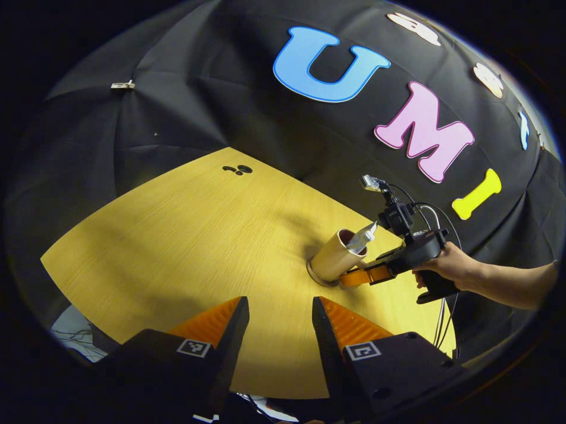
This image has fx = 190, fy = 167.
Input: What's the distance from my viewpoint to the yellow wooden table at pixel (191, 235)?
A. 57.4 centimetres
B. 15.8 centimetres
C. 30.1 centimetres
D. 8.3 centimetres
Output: C. 30.1 centimetres
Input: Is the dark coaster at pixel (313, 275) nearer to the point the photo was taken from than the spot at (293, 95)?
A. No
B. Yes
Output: B. Yes
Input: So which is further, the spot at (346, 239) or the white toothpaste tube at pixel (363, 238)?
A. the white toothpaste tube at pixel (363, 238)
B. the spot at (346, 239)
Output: B. the spot at (346, 239)
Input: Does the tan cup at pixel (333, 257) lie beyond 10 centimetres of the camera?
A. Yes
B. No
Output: A. Yes
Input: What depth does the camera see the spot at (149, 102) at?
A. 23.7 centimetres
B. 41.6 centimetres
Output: B. 41.6 centimetres
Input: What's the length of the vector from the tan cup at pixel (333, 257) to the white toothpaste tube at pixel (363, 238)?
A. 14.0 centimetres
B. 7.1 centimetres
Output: B. 7.1 centimetres
